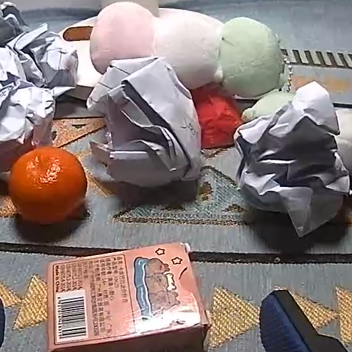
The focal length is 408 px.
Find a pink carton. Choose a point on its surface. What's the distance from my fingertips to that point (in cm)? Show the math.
Where the fingertips would meet: pixel (132, 300), depth ≈ 12.9 cm
Pink carton: pixel (124, 315), depth ≈ 13.9 cm
Ahead = object depth − fingertip depth = 13.9 − 12.9 = 1.0 cm
Right of the fingertips ≈ -0.3 cm
Down from the fingertips ≈ 0.8 cm
Distance = √(ahead² + right² + down²) = √(1.0² + (-0.3)² + 0.8²) = 1.3 cm
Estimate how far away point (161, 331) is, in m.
0.133
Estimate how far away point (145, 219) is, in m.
0.199
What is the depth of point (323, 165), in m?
0.161
